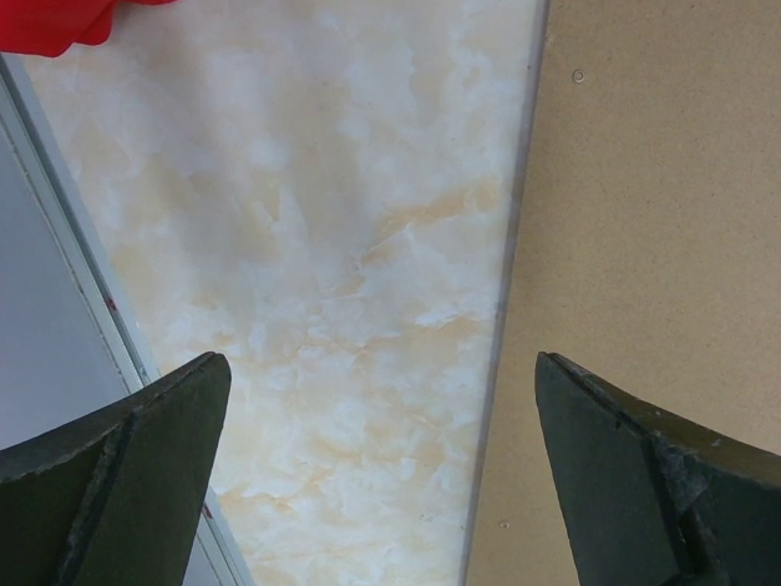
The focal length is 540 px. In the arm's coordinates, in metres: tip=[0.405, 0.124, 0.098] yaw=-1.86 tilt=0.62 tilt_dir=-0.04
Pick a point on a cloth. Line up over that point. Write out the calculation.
Cloth: pixel (9, 24)
Where the gripper would land: (412, 291)
Error right in the image ≈ -0.120 m
Error up in the image ≈ 0.095 m
Image right, in the arm's axes = (cos(yaw), sin(yaw)) = (cos(-1.86), sin(-1.86)) = (-0.285, -0.958)
Image up, in the arm's axes = (-sin(yaw), cos(yaw)) = (0.958, -0.285)
Move = error right × image right + error up × image up = -0.120 × (-0.285, -0.958) + 0.095 × (0.958, -0.285) = (0.125, 0.088) m
Goal = tip + move = (0.405, 0.124) + (0.125, 0.088) = (0.530, 0.212) m
Distance to move = √(0.125² + 0.088²) = 0.153 m
Already lined up (within 0.02 m)? 0.153 ≥ 0.02, so no
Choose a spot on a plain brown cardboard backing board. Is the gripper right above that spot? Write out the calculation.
Plain brown cardboard backing board: pixel (706, 276)
Where the gripper would land: (412, 291)
Error right in the image ≈ 0.113 m
Error up in the image ≈ 0.011 m
Image right, in the arm's axes = (cos(yaw), sin(yaw)) = (cos(-1.86), sin(-1.86)) = (-0.285, -0.958)
Image up, in the arm's axes = (-sin(yaw), cos(yaw)) = (0.958, -0.285)
Move = error right × image right + error up × image up = 0.113 × (-0.285, -0.958) + 0.011 × (0.958, -0.285) = (-0.022, -0.111) m
Goal = tip + move = (0.405, 0.124) + (-0.022, -0.111) = (0.383, 0.013) m
Distance to move = √((-0.022)² + (-0.111)²) = 0.113 m
Lined up (within 0.02 m)? 0.113 ≥ 0.02, so no
